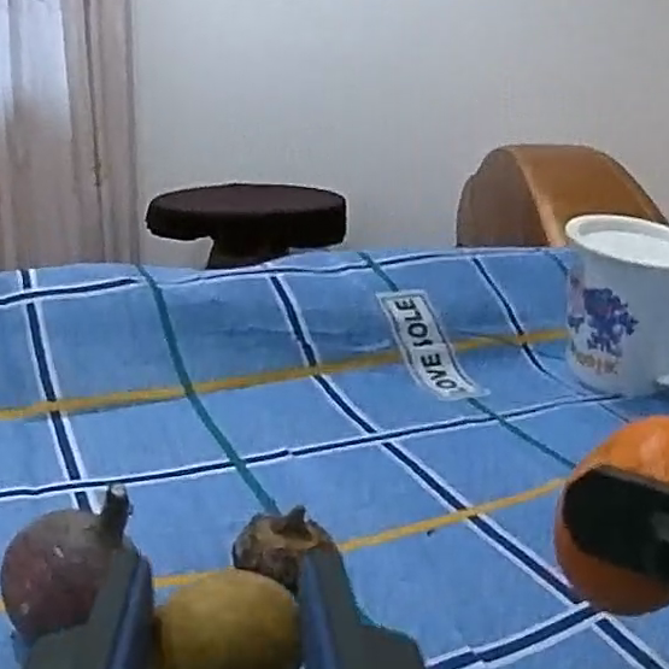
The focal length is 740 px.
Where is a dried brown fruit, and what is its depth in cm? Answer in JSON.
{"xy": [275, 543], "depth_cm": 26.0}
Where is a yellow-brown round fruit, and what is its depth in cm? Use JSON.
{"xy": [226, 641], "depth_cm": 11.4}
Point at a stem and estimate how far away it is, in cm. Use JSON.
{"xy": [113, 515], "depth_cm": 22.7}
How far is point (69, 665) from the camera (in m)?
0.089
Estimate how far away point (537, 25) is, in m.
2.145
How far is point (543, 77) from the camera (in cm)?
221.0
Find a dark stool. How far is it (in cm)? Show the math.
Position in the image: (246, 219)
Endpoints: (147, 226), (346, 226)
Size in the image = 346 - 147 = 199 px
True size ≈ 58.1 cm
Distance from the camera = focal length · true size / size in the image = 740 · 58.1 / 199 = 216.1 cm
